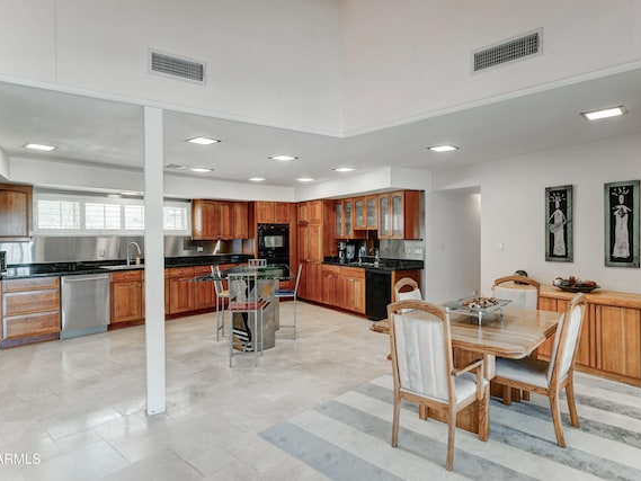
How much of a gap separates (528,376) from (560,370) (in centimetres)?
21

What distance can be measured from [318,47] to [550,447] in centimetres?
381

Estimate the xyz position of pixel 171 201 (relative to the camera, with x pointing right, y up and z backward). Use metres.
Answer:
(-2.77, 0.73, -7.26)

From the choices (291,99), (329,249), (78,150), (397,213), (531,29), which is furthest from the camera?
(329,249)

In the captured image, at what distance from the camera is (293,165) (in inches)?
218

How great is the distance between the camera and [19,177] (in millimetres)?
5068

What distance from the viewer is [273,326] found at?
16.1ft

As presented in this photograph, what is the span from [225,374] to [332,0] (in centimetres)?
390

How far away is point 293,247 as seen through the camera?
315 inches

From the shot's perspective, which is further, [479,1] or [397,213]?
[397,213]

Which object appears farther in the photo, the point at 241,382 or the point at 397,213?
the point at 397,213

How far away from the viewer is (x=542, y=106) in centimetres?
310

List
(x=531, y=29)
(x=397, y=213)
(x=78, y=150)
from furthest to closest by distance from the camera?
1. (x=397, y=213)
2. (x=78, y=150)
3. (x=531, y=29)

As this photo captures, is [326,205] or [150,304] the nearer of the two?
[150,304]

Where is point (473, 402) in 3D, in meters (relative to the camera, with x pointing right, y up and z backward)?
(1.07, -1.13, -2.73)

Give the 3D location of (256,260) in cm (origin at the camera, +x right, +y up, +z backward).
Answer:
(-112, -35, -678)

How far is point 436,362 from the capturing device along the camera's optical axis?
2339mm

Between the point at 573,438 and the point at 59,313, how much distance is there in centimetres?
583

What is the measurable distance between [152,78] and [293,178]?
3.89m

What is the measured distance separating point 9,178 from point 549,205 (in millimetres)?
6739

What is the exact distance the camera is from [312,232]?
25.4 feet

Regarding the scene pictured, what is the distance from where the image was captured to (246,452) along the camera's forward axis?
8.34ft

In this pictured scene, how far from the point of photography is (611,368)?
3.73 metres
